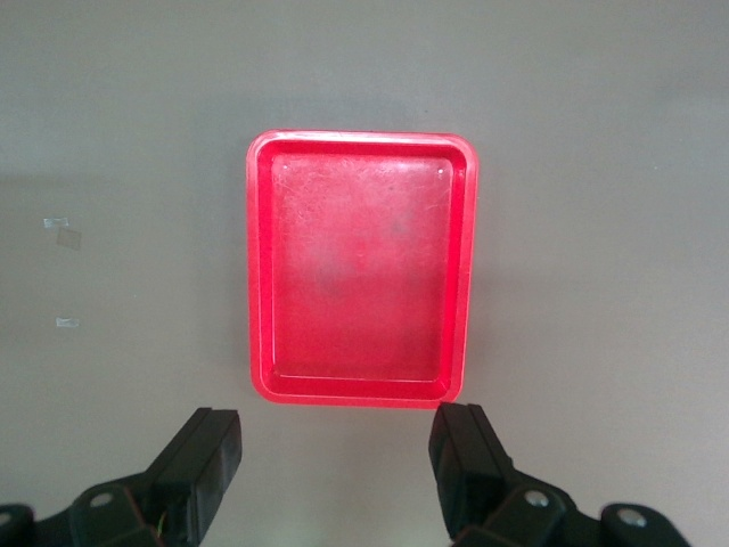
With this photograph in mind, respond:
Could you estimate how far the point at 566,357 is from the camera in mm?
568

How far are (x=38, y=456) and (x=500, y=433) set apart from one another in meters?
0.65

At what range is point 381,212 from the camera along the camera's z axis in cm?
53.8

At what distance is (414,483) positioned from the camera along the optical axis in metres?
0.61

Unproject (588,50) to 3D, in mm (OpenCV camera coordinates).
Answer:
(253, -257, 500)

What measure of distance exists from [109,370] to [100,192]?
0.24 metres

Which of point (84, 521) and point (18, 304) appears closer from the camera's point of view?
point (84, 521)

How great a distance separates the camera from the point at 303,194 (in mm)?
536

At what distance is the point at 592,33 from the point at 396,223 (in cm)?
30.9

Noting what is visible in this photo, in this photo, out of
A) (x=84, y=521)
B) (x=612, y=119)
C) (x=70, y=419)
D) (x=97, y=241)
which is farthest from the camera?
(x=70, y=419)

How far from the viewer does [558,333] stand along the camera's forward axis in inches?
22.12

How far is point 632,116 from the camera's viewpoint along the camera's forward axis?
0.51 m

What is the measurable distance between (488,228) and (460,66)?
19.1cm

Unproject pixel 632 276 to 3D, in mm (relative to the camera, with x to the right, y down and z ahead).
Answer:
(331, 1, 546)

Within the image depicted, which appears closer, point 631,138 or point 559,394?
point 631,138

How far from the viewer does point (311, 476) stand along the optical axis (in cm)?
61.0

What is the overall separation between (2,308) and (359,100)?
53.7 cm

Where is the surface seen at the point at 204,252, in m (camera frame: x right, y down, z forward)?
(-0.206, -0.029, 0.556)

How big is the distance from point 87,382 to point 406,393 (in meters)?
0.43

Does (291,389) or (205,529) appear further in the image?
(291,389)

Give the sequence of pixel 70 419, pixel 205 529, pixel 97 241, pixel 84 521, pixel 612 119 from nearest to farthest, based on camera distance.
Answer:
pixel 84 521
pixel 205 529
pixel 612 119
pixel 97 241
pixel 70 419

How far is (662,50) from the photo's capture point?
0.50m

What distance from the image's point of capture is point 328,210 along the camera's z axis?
0.54 m
